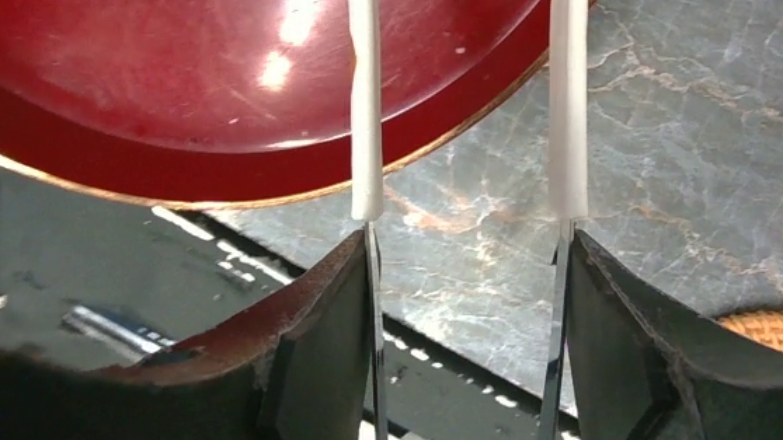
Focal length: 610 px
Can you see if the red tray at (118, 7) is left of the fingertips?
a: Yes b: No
a
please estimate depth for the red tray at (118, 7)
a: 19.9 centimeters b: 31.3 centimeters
a
